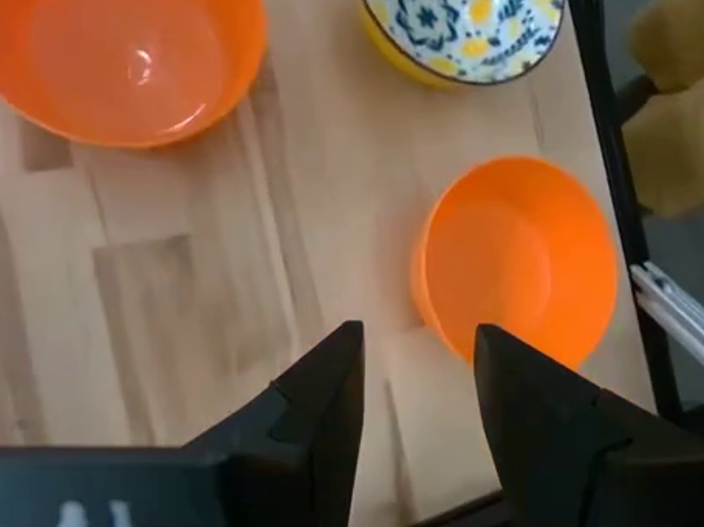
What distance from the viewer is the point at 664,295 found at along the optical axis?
1.034ft

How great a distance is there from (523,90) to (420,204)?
0.360 feet

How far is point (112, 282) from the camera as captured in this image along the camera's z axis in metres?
0.238

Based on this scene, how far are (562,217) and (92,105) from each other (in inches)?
9.85

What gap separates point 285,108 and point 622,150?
233 millimetres

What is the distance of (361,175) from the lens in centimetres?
27.8

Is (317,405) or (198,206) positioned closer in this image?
(317,405)

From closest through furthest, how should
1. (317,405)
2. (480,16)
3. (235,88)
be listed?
(317,405)
(235,88)
(480,16)

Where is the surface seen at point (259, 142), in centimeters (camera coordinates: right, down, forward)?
(-4.8, -6.3, 26.3)

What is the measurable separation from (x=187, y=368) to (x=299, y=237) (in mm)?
84

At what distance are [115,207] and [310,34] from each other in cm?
13.8

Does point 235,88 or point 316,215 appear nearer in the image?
point 235,88

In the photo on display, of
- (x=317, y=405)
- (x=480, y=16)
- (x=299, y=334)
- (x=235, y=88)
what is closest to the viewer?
(x=317, y=405)

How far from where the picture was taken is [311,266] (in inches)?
10.45

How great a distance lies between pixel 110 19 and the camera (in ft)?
0.796

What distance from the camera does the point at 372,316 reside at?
0.273 metres

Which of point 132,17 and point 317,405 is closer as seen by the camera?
point 317,405

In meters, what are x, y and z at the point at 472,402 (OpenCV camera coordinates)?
(0.070, 0.080, 0.285)

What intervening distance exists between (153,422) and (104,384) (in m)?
0.028

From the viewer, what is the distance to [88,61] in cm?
23.8

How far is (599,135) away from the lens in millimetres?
331

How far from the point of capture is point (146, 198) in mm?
245

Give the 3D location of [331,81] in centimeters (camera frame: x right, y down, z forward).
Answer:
(-1.1, -10.1, 27.9)
